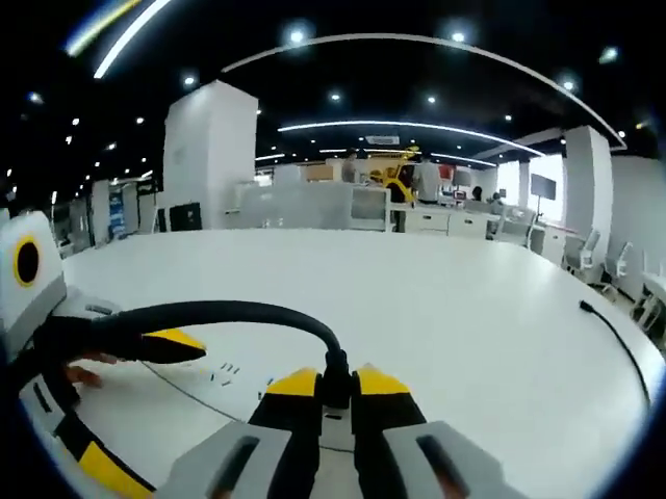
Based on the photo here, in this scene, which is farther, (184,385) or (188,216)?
(188,216)

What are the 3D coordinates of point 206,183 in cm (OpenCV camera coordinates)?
(-151.2, -95.0, 213.9)

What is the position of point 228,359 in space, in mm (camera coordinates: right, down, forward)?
(-89, 78, 155)

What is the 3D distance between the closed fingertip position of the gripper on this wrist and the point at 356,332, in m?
0.07

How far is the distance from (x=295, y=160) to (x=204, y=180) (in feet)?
11.10

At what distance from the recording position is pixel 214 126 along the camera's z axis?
6.476 feet

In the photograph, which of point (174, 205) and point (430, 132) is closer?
point (174, 205)

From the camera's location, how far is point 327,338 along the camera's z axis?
82 mm

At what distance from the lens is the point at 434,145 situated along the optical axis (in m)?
4.82

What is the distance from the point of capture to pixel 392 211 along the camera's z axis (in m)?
1.89

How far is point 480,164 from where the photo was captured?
4893 mm

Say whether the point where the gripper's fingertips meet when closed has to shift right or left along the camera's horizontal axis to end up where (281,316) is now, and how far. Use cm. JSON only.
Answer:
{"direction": "left", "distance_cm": 3.0}

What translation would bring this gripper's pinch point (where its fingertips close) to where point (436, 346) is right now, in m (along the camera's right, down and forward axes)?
(0.075, 0.016, 0.039)

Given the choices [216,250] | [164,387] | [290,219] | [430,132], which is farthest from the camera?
[430,132]

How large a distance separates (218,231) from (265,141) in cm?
502.0

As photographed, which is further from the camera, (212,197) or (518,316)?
(212,197)

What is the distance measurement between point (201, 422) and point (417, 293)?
26.5 cm

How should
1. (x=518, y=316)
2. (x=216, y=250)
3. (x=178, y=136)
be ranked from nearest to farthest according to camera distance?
(x=518, y=316)
(x=216, y=250)
(x=178, y=136)

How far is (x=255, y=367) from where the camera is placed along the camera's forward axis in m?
0.15

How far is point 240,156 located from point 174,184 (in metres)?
1.02

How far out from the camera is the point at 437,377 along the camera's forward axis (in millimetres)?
133

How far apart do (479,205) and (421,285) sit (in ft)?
11.65

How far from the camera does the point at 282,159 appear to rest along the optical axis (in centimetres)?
506.0

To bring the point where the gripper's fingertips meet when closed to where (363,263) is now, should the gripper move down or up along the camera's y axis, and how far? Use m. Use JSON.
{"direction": "up", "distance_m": 0.057}

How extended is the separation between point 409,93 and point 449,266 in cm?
387.7

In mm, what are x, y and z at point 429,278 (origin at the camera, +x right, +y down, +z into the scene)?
(141, 21, 311)

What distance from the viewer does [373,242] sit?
531mm
